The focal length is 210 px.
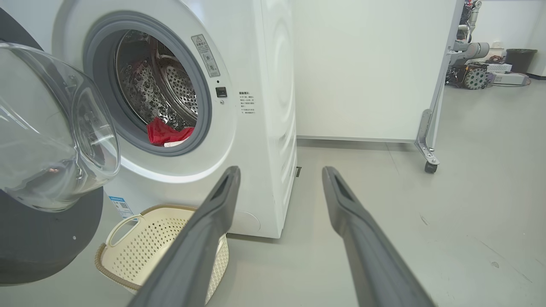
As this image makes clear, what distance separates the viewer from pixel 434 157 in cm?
93.1

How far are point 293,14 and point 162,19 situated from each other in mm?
616

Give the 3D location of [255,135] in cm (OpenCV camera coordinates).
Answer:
(-3.9, -7.5, 46.0)

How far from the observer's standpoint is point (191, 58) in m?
0.411

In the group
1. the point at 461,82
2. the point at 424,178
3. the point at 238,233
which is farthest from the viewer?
the point at 461,82

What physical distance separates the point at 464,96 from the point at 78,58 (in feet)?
8.601

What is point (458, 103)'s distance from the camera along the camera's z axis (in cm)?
170.6

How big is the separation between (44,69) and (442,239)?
101.2 cm

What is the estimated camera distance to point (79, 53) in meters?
0.469

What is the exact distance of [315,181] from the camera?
0.937m

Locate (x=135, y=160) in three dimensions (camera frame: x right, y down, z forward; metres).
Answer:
(-0.401, -0.026, 0.605)

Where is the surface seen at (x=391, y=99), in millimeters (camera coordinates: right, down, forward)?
(530, -313, 935)

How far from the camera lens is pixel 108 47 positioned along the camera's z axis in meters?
0.495

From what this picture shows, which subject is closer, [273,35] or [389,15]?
[273,35]

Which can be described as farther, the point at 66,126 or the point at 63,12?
the point at 63,12

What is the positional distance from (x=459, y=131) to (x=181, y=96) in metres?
1.567

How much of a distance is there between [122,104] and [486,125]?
1.937 meters

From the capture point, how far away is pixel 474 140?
3.821 feet

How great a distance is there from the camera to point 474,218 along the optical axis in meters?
0.702

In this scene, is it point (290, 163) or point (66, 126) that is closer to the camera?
point (66, 126)

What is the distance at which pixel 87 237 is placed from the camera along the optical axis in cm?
38.2

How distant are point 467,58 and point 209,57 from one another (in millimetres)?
2786

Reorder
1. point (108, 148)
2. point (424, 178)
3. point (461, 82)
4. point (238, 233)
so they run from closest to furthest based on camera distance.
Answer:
point (108, 148)
point (238, 233)
point (424, 178)
point (461, 82)
